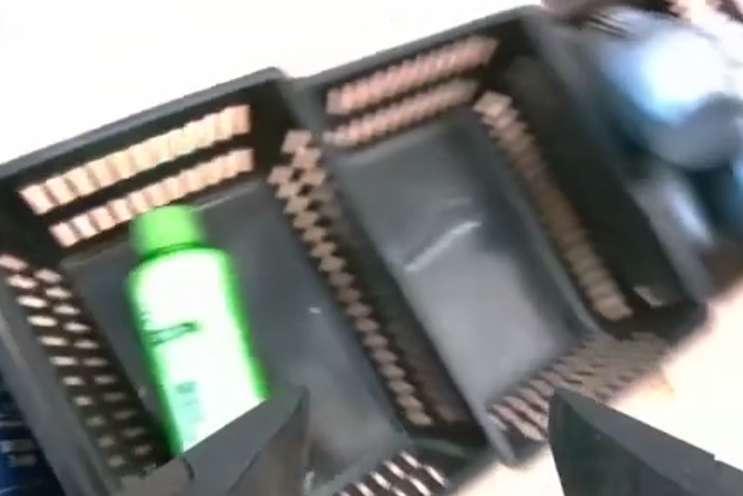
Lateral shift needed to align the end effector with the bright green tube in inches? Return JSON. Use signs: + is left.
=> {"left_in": 3.0}
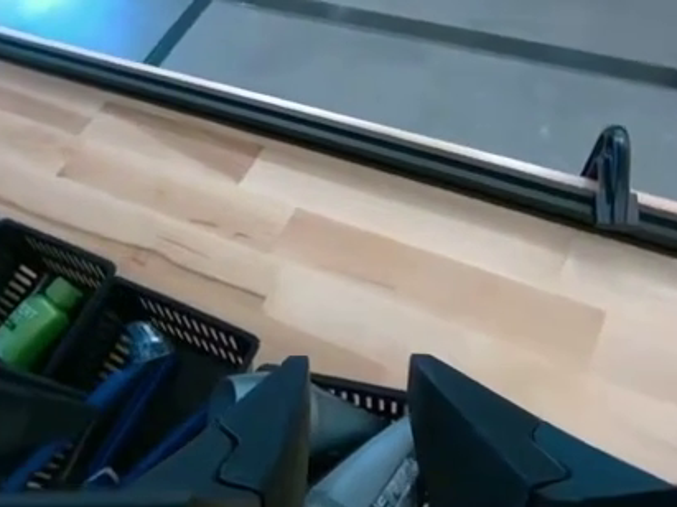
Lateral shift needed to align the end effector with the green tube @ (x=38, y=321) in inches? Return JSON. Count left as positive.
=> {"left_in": 8.0}
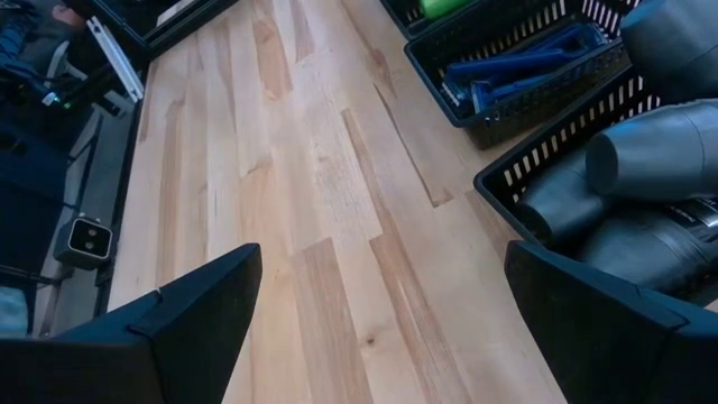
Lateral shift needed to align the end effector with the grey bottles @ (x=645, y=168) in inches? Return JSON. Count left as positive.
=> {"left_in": -4.6}
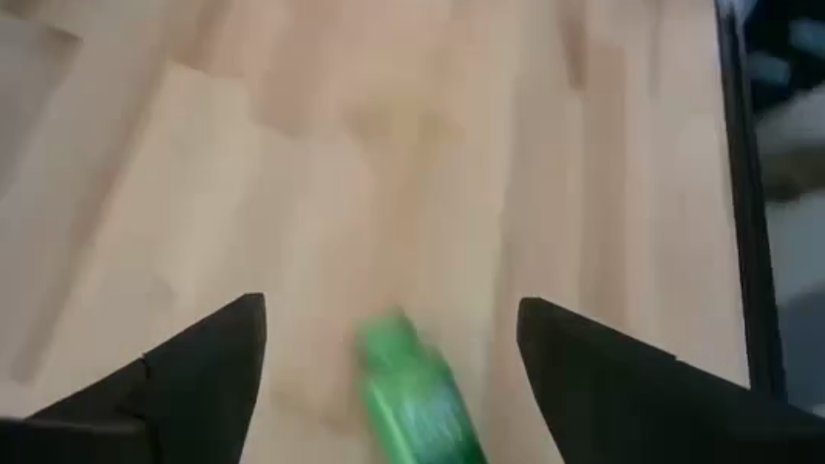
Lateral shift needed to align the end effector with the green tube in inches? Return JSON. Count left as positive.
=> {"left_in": -0.7}
